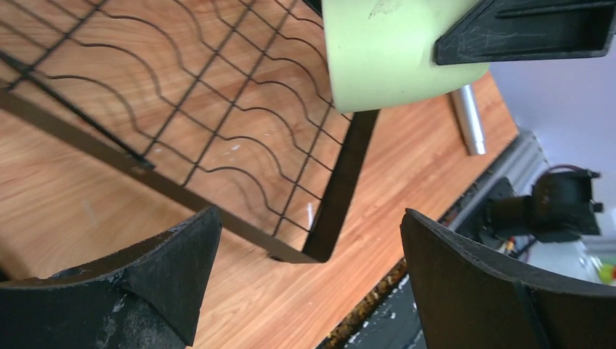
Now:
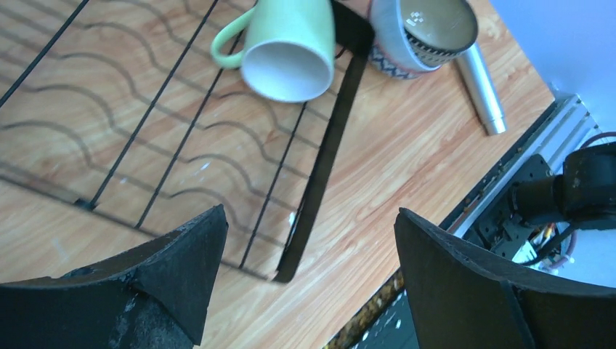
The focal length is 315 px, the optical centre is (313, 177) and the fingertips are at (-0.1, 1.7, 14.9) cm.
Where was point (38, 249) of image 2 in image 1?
[67, 209]
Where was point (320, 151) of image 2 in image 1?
[342, 148]
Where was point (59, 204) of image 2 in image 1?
[98, 163]
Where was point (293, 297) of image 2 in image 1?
[306, 283]
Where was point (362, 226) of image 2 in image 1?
[368, 222]
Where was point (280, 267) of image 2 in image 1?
[301, 252]
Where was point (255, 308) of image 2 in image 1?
[273, 290]
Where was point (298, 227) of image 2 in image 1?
[321, 216]
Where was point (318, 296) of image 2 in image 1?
[328, 284]
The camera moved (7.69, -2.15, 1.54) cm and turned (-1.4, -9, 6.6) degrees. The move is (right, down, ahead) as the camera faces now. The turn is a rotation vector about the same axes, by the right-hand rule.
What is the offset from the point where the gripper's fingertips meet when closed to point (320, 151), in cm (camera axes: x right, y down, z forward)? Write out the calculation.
In image 1: (342, 148)
Lens distortion: small
Corrected for the turn = (342, 148) rotated by (1.4, 9, -6.6) degrees = (389, 133)
Shift in x = 389 - 320 = 69 px
Pixels from centre = 389 - 313 = 76 px
Depth = (focal length * move right - pixels from centre * move ahead) / shift = (315 * 7.69 - 76 * 1.54) / 69 = (2422.35 - 117.04) / 69 = 2305.31 / 69 = 33.4 cm
Right of the camera = (x - centre x) * depth / focal length = (320 - 313) * 33.4 / 315 = 0.7 cm
Down from the camera = (y - centre y) * depth / focal length = (151 - 177) * 33.4 / 315 = -2.8 cm
Offset = (right, down, depth) - fingertips = (0.7, -2.8, 33.4) - (-0.1, 1.7, 14.9) = (0.8, -4.5, 18.5) cm
Would closing now pinch that exact spot? no
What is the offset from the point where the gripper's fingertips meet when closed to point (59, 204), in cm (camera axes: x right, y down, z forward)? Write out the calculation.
In image 1: (98, 163)
Lens distortion: small
Corrected for the turn = (98, 163) rotated by (1.4, 9, -6.6) degrees = (163, 177)
Shift in x = 163 - 59 = 104 px
Pixels from centre = 163 - 313 = -150 px
Depth = (focal length * move right - pixels from centre * move ahead) / shift = (315 * 7.69 - (-150) * 1.54) / 104 = (2422.35 - (-231)) / 104 = 2653.35 / 104 = 25.5 cm
Right of the camera: about -20.9 cm
Down from the camera: about 2.2 cm
Offset = (right, down, depth) - fingertips = (-20.9, 2.2, 25.5) - (-0.1, 1.7, 14.9) = (-20.8, 0.5, 10.6) cm
Would closing now pinch that exact spot? no
